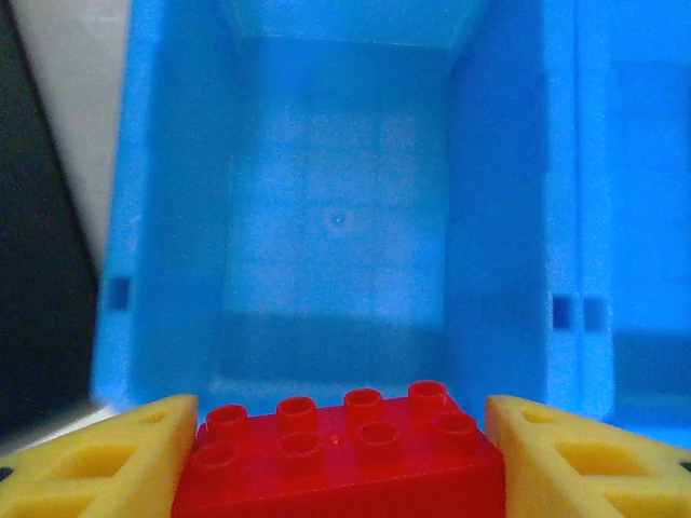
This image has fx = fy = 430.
point (x=326, y=387) camera depth: 23.6 cm.
sensor-to-point (x=66, y=89) distance: 25.1 cm.
farther object (the red eight-stud brick at (x=337, y=459) | point (x=113, y=52)): Point (x=113, y=52).
point (x=177, y=75) range from camera: 15.7 cm.
depth at point (x=472, y=185): 20.9 cm.
